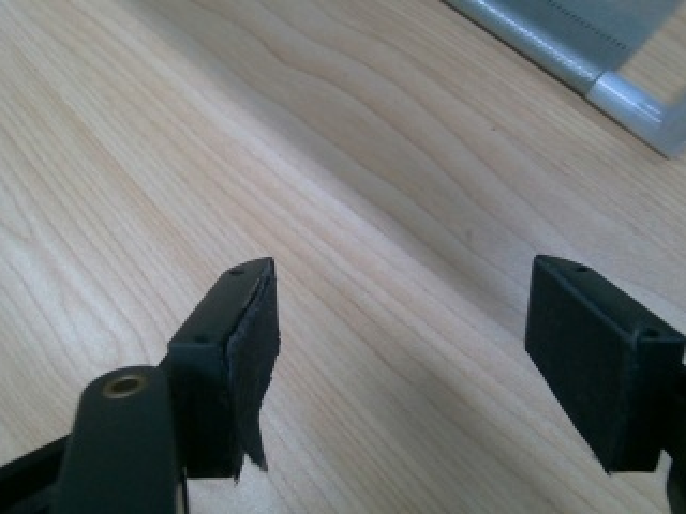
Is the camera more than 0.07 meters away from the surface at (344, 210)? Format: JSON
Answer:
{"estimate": true}
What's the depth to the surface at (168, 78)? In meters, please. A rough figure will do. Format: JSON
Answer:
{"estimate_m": 0.18}
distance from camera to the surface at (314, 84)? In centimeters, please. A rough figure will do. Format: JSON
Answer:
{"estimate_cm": 17}
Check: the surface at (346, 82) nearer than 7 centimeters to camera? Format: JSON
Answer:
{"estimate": false}
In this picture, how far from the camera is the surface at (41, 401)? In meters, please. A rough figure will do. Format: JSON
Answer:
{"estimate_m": 0.14}
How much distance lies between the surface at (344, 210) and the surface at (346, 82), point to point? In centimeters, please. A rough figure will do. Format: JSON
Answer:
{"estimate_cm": 5}
